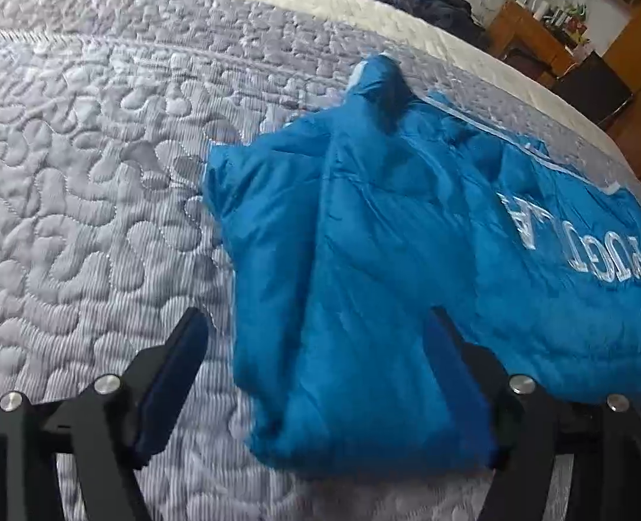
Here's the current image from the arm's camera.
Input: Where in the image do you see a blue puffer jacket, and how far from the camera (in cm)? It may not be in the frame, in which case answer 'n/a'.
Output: (407, 260), 16.2 centimetres
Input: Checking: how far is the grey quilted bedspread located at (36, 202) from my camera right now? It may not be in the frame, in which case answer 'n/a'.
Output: ~16.8 centimetres
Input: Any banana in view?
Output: no
